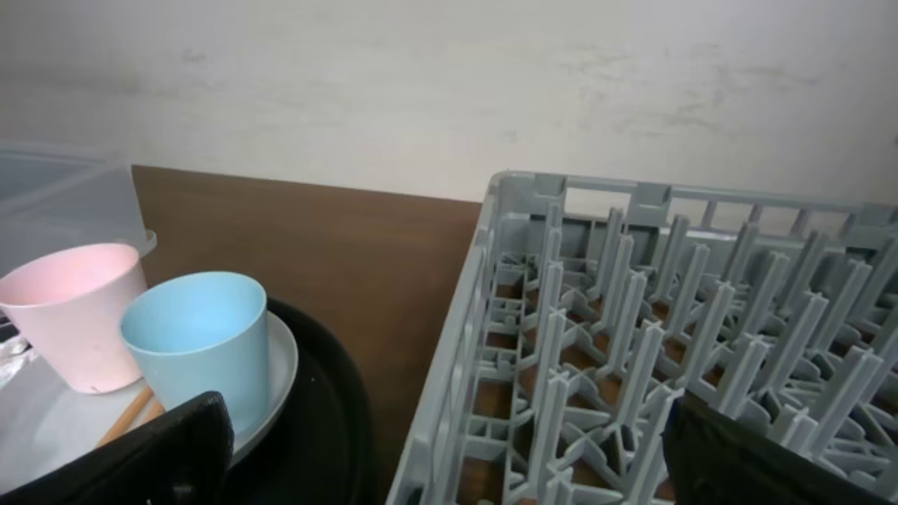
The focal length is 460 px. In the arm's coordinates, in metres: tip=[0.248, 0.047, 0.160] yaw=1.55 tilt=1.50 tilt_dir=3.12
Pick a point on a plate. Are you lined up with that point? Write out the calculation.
Plate: pixel (58, 420)
Going straight down, the gripper lands: below the image
Gap right in the image ~ -0.250 m
Gap up in the image ~ 0.135 m
Image right, in the arm's axes = (cos(yaw), sin(yaw)) = (cos(1.55), sin(1.55)) = (0.021, 1.000)
Image up, in the arm's axes = (-sin(yaw), cos(yaw)) = (-1.000, 0.021)
Move = gap right * image right + gap up * image up = -0.250 * (0.021, 1.000) + 0.135 * (-1.000, 0.021) = (-0.140, -0.247) m
Target = tip + move = (0.248, 0.047) + (-0.140, -0.247) = (0.108, -0.200) m
Length of the move = sqrt((-0.140)**2 + (-0.247)**2) = 0.284 m
Lined up (within 0.02 m)? 0.284 >= 0.02, so no
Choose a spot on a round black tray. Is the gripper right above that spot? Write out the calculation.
Round black tray: pixel (306, 465)
Going straight down, the gripper lands: below the image
Gap right in the image ~ -0.080 m
Gap up in the image ~ 0.108 m
Image right, in the arm's axes = (cos(yaw), sin(yaw)) = (cos(1.55), sin(1.55)) = (0.021, 1.000)
Image up, in the arm's axes = (-sin(yaw), cos(yaw)) = (-1.000, 0.021)
Move = gap right * image right + gap up * image up = -0.080 * (0.021, 1.000) + 0.108 * (-1.000, 0.021) = (-0.110, -0.078) m
Target = tip + move = (0.248, 0.047) + (-0.110, -0.078) = (0.138, -0.031) m
Length of the move = sqrt((-0.110)**2 + (-0.078)**2) = 0.135 m
Lined up (within 0.02 m)? 0.135 >= 0.02, so no
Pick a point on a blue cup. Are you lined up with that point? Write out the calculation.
Blue cup: pixel (194, 323)
Going straight down, the gripper lands: below the image
Gap right in the image ~ -0.159 m
Gap up in the image ~ 0.163 m
Image right, in the arm's axes = (cos(yaw), sin(yaw)) = (cos(1.55), sin(1.55)) = (0.021, 1.000)
Image up, in the arm's axes = (-sin(yaw), cos(yaw)) = (-1.000, 0.021)
Move = gap right * image right + gap up * image up = -0.159 * (0.021, 1.000) + 0.163 * (-1.000, 0.021) = (-0.166, -0.156) m
Target = tip + move = (0.248, 0.047) + (-0.166, -0.156) = (0.082, -0.109) m
Length of the move = sqrt((-0.166)**2 + (-0.156)**2) = 0.228 m
Lined up (within 0.02 m)? 0.228 >= 0.02, so no
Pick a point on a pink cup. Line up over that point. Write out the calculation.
Pink cup: pixel (79, 307)
Going straight down, the gripper lands: below the image
Gap right in the image ~ -0.216 m
Gap up in the image ~ 0.150 m
Image right, in the arm's axes = (cos(yaw), sin(yaw)) = (cos(1.55), sin(1.55)) = (0.021, 1.000)
Image up, in the arm's axes = (-sin(yaw), cos(yaw)) = (-1.000, 0.021)
Move = gap right * image right + gap up * image up = -0.216 * (0.021, 1.000) + 0.150 * (-1.000, 0.021) = (-0.155, -0.213) m
Target = tip + move = (0.248, 0.047) + (-0.155, -0.213) = (0.093, -0.166) m
Length of the move = sqrt((-0.155)**2 + (-0.213)**2) = 0.263 m
Already lined up (within 0.02 m)? 0.263 >= 0.02, so no
